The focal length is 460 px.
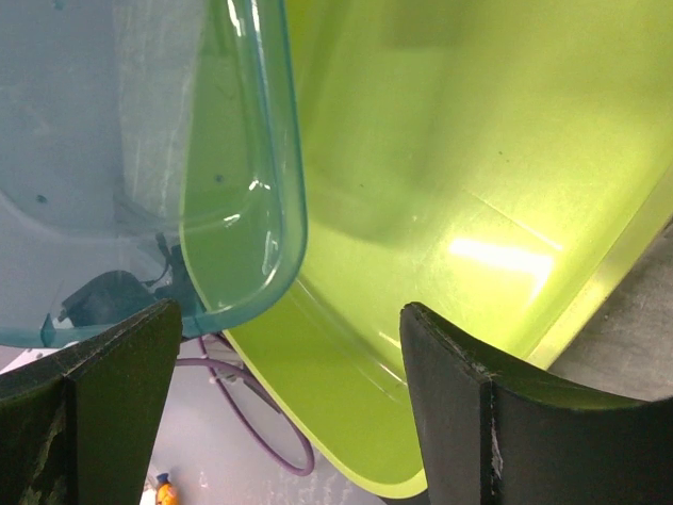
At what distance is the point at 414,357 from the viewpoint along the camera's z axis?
0.129 m

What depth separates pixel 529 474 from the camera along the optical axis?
6.5 cm

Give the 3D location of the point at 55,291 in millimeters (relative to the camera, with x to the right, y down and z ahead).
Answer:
(-173, 24, 273)

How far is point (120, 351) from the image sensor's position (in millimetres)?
100

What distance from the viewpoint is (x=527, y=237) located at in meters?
0.263

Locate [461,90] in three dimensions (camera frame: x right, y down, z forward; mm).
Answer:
(72, -94, 272)

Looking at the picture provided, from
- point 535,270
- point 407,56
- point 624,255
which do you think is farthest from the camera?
point 407,56

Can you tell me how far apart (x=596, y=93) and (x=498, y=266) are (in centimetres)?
10.3

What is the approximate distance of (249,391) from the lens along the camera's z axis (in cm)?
51.3

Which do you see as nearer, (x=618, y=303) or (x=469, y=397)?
(x=469, y=397)

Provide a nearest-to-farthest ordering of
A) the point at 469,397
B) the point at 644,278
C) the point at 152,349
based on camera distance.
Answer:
1. the point at 469,397
2. the point at 152,349
3. the point at 644,278

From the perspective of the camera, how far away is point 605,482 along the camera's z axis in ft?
0.178

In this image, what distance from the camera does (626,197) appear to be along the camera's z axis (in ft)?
0.743

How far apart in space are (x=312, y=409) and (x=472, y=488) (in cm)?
24.8

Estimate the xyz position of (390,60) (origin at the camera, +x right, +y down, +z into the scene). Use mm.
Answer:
(34, -124, 300)

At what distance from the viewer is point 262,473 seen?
0.532 meters

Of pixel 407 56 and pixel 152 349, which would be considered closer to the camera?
pixel 152 349

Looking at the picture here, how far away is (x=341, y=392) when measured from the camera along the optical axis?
33.7 cm

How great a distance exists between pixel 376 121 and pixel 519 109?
0.321ft

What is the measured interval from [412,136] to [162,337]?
0.222 m

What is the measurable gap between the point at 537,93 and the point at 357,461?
23.7cm

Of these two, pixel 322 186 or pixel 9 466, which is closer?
pixel 9 466

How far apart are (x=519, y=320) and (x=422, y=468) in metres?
0.101
